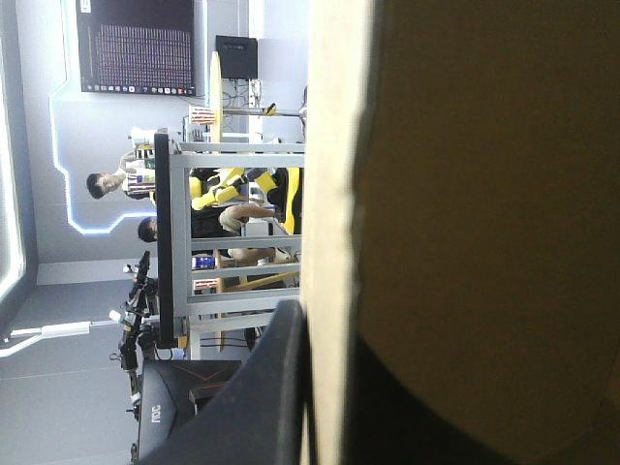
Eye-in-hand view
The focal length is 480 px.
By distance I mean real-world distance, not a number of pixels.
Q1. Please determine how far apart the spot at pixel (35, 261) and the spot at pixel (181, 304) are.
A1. 14.8 ft.

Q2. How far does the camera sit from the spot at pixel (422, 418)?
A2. 0.2 ft.

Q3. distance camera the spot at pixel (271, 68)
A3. 15.5 ft.

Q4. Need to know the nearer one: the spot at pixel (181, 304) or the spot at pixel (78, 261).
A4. The spot at pixel (181, 304).

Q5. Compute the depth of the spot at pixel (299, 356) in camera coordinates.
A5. 0.3 ft.

